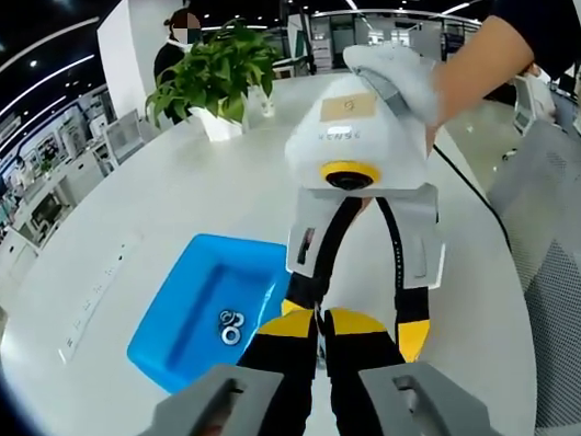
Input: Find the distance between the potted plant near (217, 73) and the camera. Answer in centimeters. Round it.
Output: 43
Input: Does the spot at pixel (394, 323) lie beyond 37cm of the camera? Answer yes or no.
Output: No
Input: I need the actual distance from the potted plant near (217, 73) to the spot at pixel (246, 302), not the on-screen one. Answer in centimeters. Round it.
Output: 47
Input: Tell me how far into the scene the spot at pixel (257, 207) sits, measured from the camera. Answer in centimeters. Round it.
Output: 36
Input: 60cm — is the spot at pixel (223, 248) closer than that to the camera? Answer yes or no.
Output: Yes
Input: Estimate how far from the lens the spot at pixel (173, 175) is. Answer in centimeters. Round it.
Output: 54
